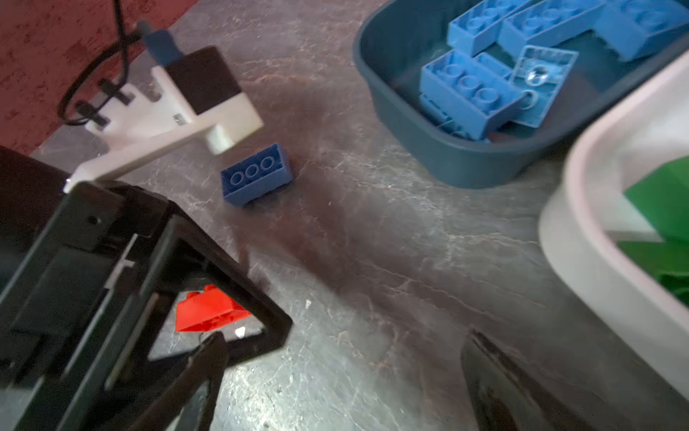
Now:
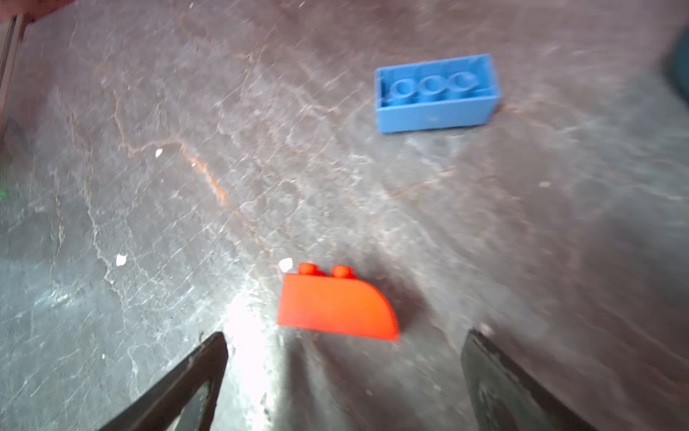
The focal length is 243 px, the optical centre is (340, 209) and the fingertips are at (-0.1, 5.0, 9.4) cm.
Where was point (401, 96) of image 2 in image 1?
[238, 183]
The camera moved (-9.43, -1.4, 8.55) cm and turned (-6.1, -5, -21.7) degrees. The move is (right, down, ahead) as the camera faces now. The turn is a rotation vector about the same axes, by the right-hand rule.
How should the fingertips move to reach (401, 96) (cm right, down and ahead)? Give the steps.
In image 1: (238, 183)
Lens distortion: small
With the camera's turn undone = (238, 183) rotated by (6.1, 5, 21.7) degrees = (281, 126)
Parallax in x = 281 - 401 = -120 px
Pixels from centre = 281 - 340 = -59 px
Depth = (focal length × move right - pixels from centre × move ahead) / parallax = (243 × (-9.43) - (-59) × 8.55) / (-120) = (-2291.49 - (-504.45)) / (-120) = -1787.04 / (-120) = 14.9 cm
Right of the camera ≈ 3.8 cm
Down from the camera ≈ -6.5 cm
Offset = (right, down, depth) - fingertips = (3.8, -6.5, 14.9) - (-0.1, 5.0, 9.4) = (3.9, -11.5, 5.5) cm
Between the fingers? no
